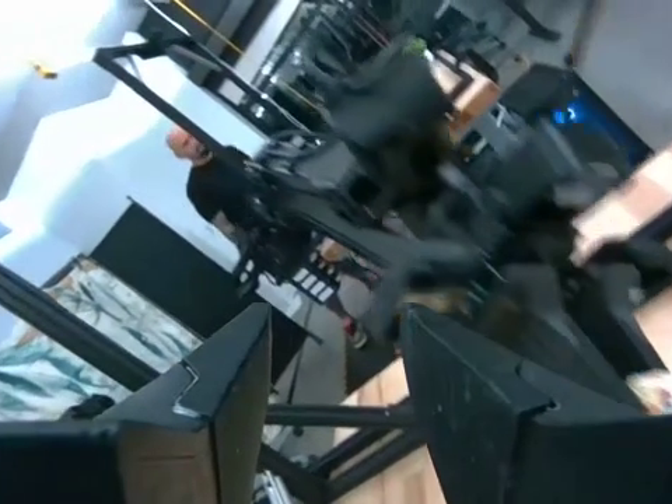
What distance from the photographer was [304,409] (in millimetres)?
585

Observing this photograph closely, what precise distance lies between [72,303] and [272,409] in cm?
260.1

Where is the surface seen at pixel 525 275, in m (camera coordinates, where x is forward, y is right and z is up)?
(0.220, 0.088, -0.011)

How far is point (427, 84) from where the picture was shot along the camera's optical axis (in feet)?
0.80

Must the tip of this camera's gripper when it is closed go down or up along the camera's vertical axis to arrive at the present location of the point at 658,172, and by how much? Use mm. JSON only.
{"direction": "up", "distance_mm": 110}

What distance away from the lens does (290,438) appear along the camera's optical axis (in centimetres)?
277.9

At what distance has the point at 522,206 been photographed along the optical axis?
252mm

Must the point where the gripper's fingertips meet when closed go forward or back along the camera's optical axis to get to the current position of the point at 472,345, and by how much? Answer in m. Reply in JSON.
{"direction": "back", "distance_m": 0.027}

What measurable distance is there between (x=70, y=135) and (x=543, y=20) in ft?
13.52

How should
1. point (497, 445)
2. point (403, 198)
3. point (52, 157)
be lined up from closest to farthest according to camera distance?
point (497, 445)
point (403, 198)
point (52, 157)

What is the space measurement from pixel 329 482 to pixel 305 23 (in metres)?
4.15

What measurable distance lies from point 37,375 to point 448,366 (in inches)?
107.43

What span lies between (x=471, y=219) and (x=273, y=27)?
4288mm

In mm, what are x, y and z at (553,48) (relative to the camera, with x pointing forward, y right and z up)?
(3608, 1667, 1567)

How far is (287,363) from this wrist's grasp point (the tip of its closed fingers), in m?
3.60

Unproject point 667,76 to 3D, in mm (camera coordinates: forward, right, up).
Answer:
(2254, 1558, 829)

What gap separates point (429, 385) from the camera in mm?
90

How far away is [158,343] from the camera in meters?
2.95

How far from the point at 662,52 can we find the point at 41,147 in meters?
3.95

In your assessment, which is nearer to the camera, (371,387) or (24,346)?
(371,387)

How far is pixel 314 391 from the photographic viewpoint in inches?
118.97

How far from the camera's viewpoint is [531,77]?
2074 mm

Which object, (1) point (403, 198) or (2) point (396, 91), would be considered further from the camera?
(1) point (403, 198)

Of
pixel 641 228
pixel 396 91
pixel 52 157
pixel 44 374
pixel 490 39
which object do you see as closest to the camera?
pixel 396 91

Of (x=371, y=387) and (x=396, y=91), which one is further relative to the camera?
(x=371, y=387)

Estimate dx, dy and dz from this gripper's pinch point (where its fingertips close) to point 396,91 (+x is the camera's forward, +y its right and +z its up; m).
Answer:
(0.142, 0.031, 0.106)

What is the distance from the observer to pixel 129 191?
3291 millimetres
